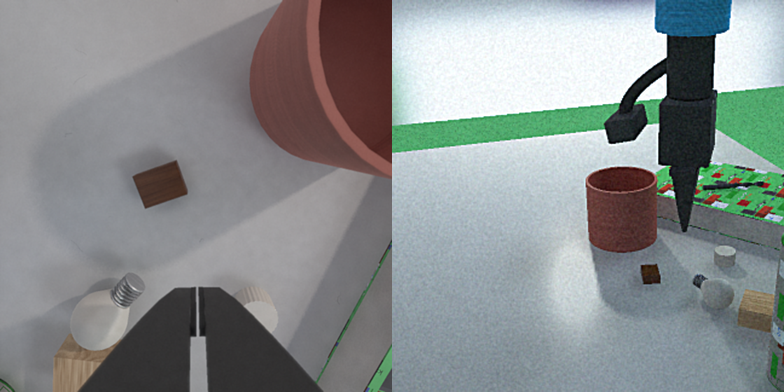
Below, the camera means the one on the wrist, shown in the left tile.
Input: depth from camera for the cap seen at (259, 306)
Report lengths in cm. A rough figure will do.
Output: 16 centimetres or so.
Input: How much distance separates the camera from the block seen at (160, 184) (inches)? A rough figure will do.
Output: I'd say 6 inches.
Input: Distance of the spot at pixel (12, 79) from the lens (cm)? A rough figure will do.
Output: That's 15 centimetres.
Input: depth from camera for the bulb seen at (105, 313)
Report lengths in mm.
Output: 149 millimetres, roughly.
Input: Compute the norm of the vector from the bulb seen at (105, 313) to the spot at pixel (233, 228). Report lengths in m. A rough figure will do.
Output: approx 0.08 metres
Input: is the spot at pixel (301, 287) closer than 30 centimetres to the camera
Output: Yes.
